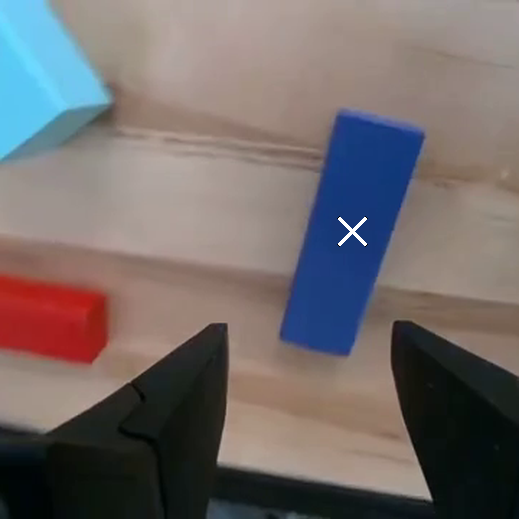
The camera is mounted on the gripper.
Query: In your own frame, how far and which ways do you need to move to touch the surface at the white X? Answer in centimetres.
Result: 1.5 centimeters to the right, 1.3 centimeters up and 4.6 centimeters forward
